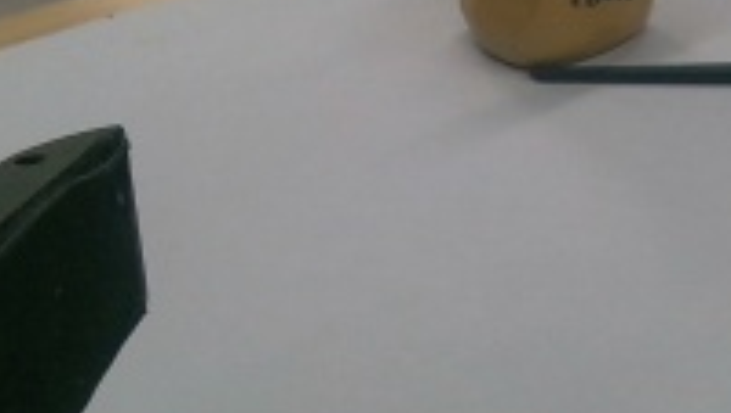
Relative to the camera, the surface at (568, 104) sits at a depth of 12 inches.
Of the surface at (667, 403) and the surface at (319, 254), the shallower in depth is the surface at (667, 403).
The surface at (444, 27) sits 15 inches from the camera.
